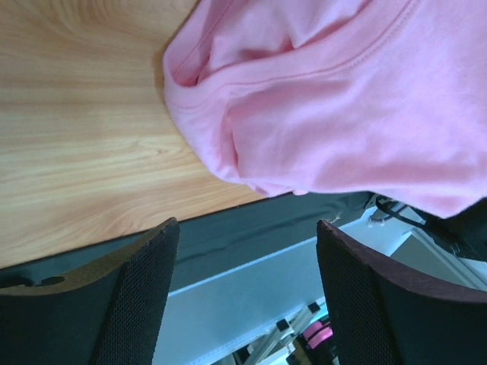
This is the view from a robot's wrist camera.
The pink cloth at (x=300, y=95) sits 0.08 meters from the gripper's fingertips.
